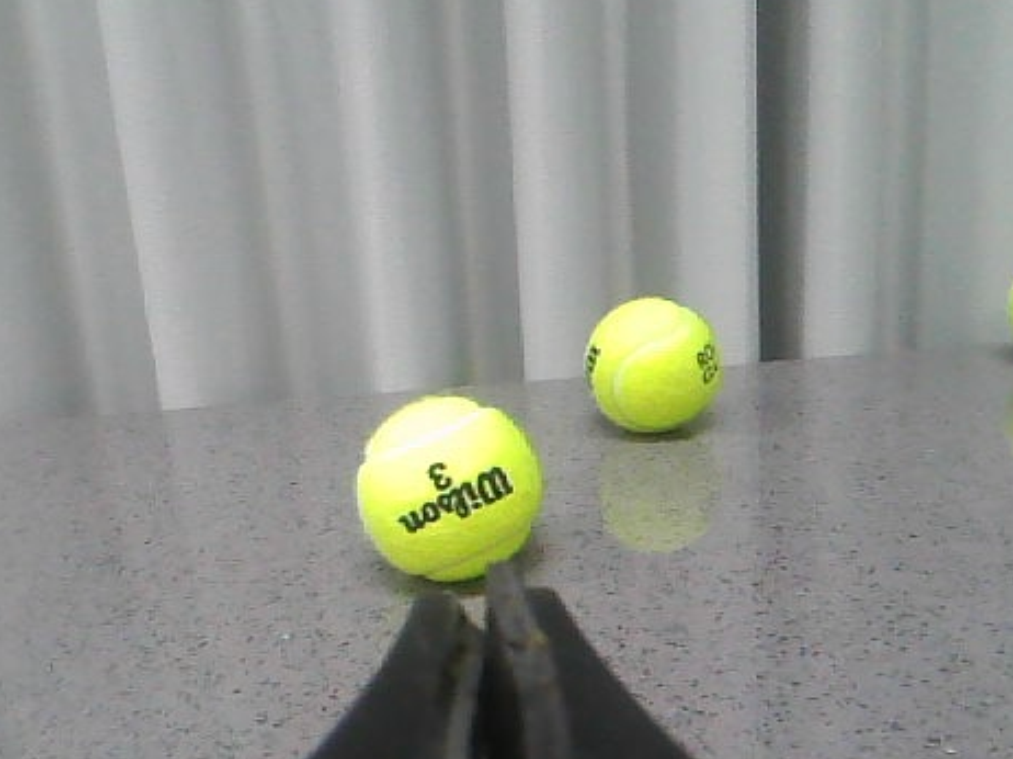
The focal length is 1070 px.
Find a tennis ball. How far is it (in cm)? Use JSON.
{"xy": [450, 470], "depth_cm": 37.2}
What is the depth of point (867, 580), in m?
0.375
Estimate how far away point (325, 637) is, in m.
0.369
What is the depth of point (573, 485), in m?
0.488
